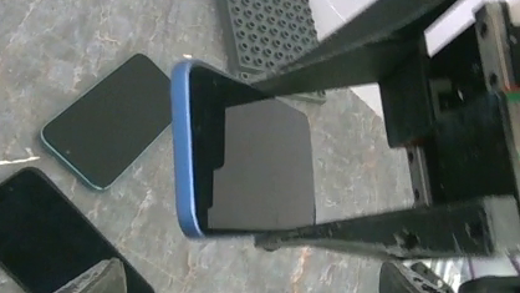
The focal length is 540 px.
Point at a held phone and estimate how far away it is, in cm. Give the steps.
Position in the image: (240, 166)
Edges: (238, 81), (247, 235)
Span in pixels = √((247 − 238)² + (235 − 81)²) = 154 px
Real span ≈ 6.8 cm
Depth = focal length × real span ÷ span in pixels = 540 × 6.8 ÷ 154 = 23.8 cm
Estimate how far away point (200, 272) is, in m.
0.473
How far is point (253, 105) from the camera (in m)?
0.251
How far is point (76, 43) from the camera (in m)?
0.485
